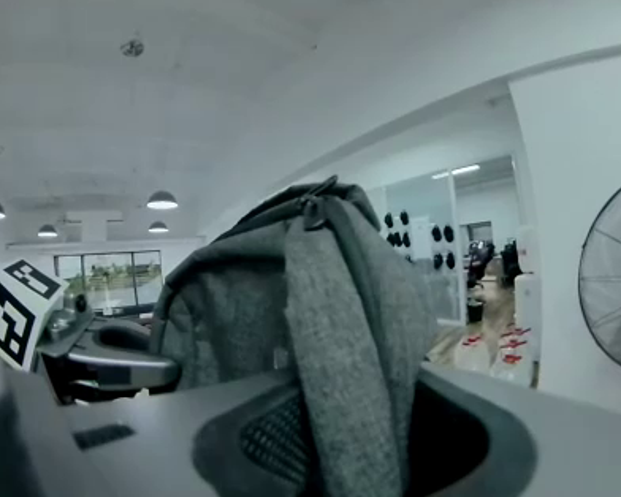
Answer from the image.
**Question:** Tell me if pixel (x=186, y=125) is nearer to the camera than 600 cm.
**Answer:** Yes.

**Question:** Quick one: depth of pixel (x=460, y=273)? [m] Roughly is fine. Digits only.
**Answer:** 2.99

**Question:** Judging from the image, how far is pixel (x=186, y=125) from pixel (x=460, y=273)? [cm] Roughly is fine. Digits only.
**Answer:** 509

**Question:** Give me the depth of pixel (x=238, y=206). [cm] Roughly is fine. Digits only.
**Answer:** 425

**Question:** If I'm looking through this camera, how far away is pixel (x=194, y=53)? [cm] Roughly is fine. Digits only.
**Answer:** 233

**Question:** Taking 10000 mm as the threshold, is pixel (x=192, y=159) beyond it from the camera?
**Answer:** No.

